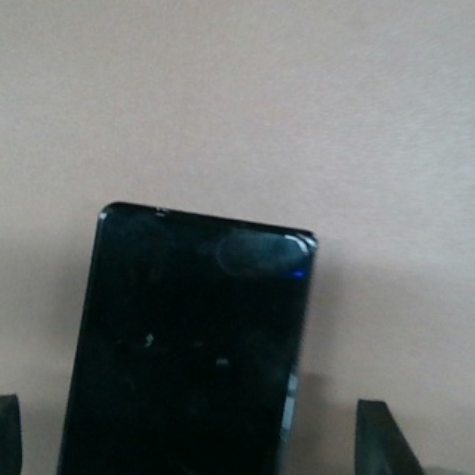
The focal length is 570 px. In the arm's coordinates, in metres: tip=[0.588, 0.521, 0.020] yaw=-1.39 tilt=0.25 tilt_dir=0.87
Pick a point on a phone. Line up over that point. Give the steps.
Phone: at (183, 387)
Going straight down, the gripper lands at: (193, 411)
Error right in the picture ≈ -0.003 m
Error up in the picture ≈ 0.007 m
Picture right, in the arm's axes = (cos(yaw), sin(yaw)) = (cos(-1.39), sin(-1.39)) = (0.180, -0.984)
Picture up, in the arm's axes = (-sin(yaw), cos(yaw)) = (0.984, 0.180)
Move = error right · picture right + error up · picture up = -0.003 · (0.180, -0.984) + 0.007 · (0.984, 0.180) = (0.006, 0.004) m
New position = tip + move = (0.588, 0.521) + (0.006, 0.004) = (0.594, 0.525) m
Length of the move = √(0.006² + 0.004²) = 0.007 m
Lined up before moving (within 0.02 m)? 0.007 < 0.02, so yes
